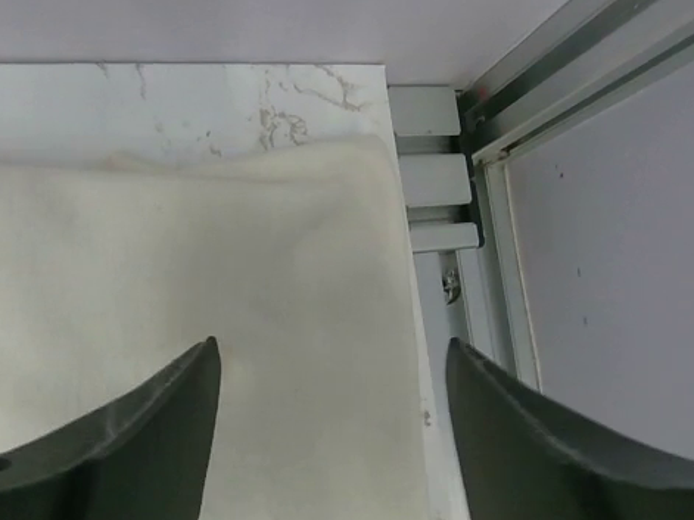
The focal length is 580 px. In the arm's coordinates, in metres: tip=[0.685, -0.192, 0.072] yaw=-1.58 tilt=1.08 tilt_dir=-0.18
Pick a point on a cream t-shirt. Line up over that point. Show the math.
Cream t-shirt: at (92, 277)
Spot straight below the gripper: (296, 364)
Offset right in the picture ~ -0.062 m
Offset up in the picture ~ 0.024 m
Picture right, in the arm's axes = (cos(yaw), sin(yaw)) = (cos(-1.58), sin(-1.58)) = (-0.009, -1.000)
Picture up, in the arm's axes = (-sin(yaw), cos(yaw)) = (1.000, -0.009)
Move = offset right * picture right + offset up * picture up = -0.062 * (-0.009, -1.000) + 0.024 * (1.000, -0.009) = (0.025, 0.062) m
New position = tip + move = (0.685, -0.192) + (0.025, 0.062) = (0.710, -0.130) m
Distance to move = sqrt(0.025**2 + 0.062**2) = 0.067 m
Lined up before the move (within 0.02 m)? 0.067 >= 0.02, so no
